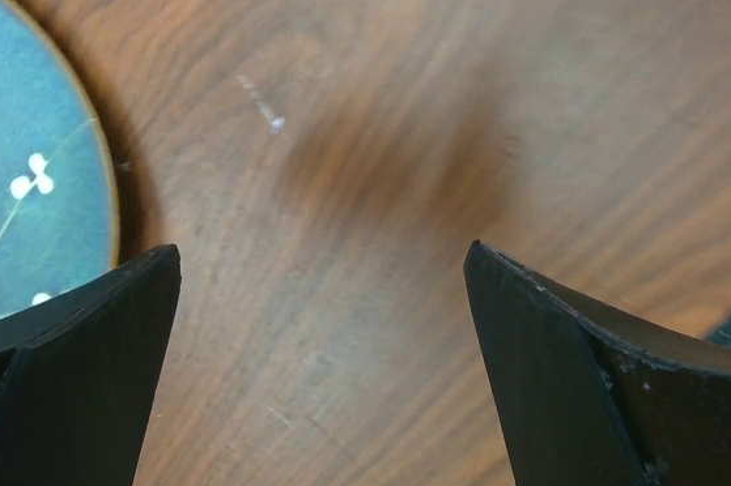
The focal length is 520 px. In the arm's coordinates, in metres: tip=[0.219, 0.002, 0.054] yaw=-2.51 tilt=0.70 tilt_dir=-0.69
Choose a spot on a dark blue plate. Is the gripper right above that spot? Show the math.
Dark blue plate: at (7, 190)
Where the gripper would land: (347, 221)
Offset right in the image ≈ -0.142 m
Offset up in the image ≈ 0.007 m
Image right, in the arm's axes = (cos(yaw), sin(yaw)) = (cos(-2.51), sin(-2.51)) = (-0.807, -0.590)
Image up, in the arm's axes = (-sin(yaw), cos(yaw)) = (0.590, -0.807)
Move = offset right · image right + offset up · image up = -0.142 · (-0.807, -0.590) + 0.007 · (0.590, -0.807) = (0.119, 0.078) m
Target = tip + move = (0.219, 0.002) + (0.119, 0.078) = (0.338, 0.080) m
Distance to move = √(0.119² + 0.078²) = 0.142 m
Lined up (within 0.02 m)? 0.142 ≥ 0.02, so no
